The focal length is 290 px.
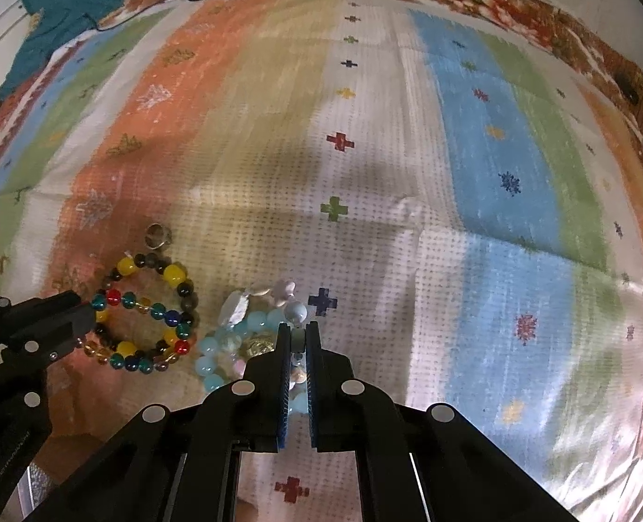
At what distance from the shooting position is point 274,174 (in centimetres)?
18.2

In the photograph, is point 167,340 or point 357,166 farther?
point 357,166

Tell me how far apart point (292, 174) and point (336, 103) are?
8.1 cm

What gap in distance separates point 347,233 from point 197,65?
0.799 ft

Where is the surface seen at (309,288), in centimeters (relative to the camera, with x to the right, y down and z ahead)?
(-0.7, 1.5, 16.1)

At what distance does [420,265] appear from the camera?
16.4cm

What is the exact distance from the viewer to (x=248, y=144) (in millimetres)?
192

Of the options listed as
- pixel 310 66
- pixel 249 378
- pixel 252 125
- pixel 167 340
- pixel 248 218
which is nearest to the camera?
pixel 249 378

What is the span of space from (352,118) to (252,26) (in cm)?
20.9

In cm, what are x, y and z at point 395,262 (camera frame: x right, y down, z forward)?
(4.3, 0.1, 16.4)

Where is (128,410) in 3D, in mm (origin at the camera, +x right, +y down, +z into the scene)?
(-122, 96, 134)

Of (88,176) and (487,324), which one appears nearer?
(487,324)

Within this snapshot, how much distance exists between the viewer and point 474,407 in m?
0.140

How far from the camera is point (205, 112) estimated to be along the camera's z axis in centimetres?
20.6

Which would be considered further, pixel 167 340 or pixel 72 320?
pixel 167 340

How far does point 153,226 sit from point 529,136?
0.348 meters

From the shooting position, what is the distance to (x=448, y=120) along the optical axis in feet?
0.681

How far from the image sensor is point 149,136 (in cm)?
19.8

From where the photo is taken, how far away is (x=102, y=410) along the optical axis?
13.1cm

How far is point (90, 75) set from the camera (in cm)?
24.1

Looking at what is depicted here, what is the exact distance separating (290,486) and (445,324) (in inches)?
5.14

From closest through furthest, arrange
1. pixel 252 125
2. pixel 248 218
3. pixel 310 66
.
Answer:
pixel 248 218, pixel 252 125, pixel 310 66

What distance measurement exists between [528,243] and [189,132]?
0.279m
